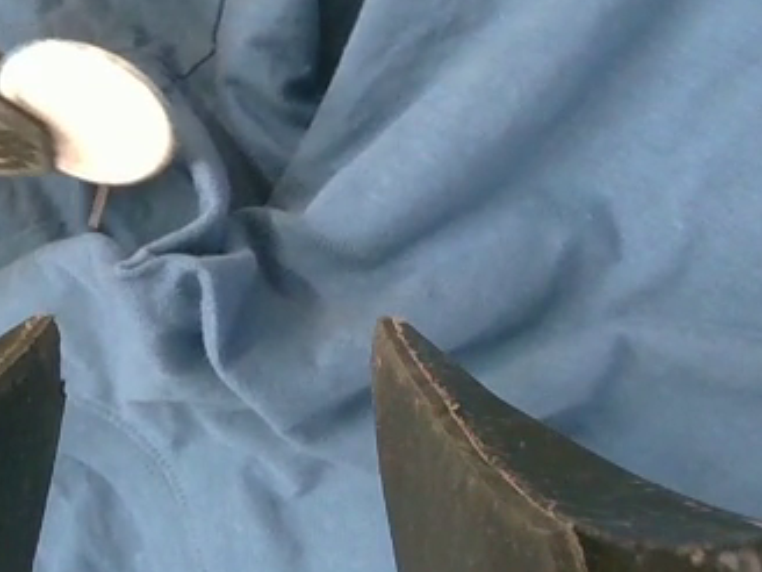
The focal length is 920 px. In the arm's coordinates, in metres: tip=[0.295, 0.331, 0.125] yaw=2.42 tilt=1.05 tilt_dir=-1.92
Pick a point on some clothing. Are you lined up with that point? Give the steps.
Clothing: pixel (577, 75)
Spot straight below the gripper: (455, 322)
Error right in the picture ≈ 0.036 m
Error up in the picture ≈ 0.057 m
Picture right, in the arm's axes = (cos(yaw), sin(yaw)) = (cos(2.42), sin(2.42)) = (-0.751, 0.661)
Picture up, in the arm's axes = (-sin(yaw), cos(yaw)) = (-0.661, -0.751)
Move = error right * picture right + error up * picture up = 0.036 * (-0.751, 0.661) + 0.057 * (-0.661, -0.751) = (-0.065, -0.019) m
Goal = tip + move = (0.295, 0.331) + (-0.065, -0.019) = (0.230, 0.312) m
Distance to move = sqrt((-0.065)^2 + (-0.019)^2) = 0.068 m
Lined up (within 0.02 m)? 0.068 >= 0.02, so no
